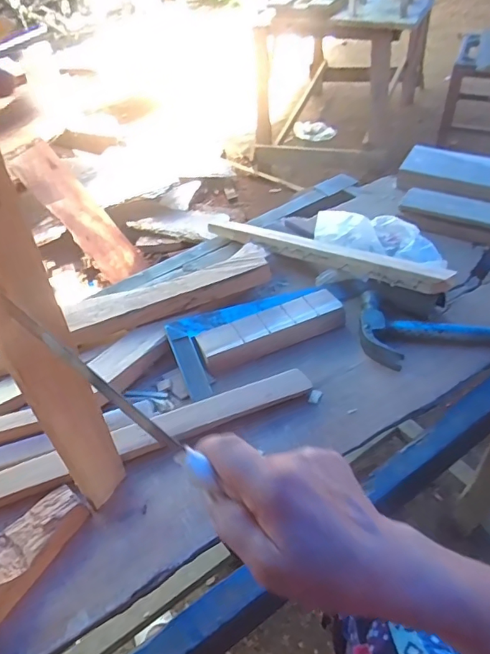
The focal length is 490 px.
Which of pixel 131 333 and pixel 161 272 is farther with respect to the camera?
pixel 161 272

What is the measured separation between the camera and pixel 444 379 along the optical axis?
0.60 m

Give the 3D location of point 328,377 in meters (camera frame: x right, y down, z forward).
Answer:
(0.107, 0.065, 0.629)

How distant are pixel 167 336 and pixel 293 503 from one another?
43.3cm

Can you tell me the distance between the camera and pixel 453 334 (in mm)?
634

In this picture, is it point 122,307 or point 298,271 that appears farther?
point 298,271

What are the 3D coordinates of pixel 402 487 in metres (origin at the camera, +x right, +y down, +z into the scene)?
(0.397, 0.405, 1.215)

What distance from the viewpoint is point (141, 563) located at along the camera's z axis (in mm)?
456

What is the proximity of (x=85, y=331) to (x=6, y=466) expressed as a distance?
0.654 feet

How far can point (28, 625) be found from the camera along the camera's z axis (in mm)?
417

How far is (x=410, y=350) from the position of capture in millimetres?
622

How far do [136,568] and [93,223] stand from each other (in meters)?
1.63

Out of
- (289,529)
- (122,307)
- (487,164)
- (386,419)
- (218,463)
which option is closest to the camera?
(289,529)

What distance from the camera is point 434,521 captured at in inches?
46.79

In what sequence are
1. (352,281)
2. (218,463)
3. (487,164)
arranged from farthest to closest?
1. (487,164)
2. (352,281)
3. (218,463)

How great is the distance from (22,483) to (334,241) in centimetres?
54.6

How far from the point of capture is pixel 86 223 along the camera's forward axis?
73.85 inches

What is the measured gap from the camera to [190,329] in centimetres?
64.1

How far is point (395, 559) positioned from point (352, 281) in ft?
1.77

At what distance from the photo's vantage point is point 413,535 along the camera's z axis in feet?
0.85

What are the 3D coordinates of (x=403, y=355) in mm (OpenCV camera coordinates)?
(197, 37, 609)

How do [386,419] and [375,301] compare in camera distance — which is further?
[375,301]
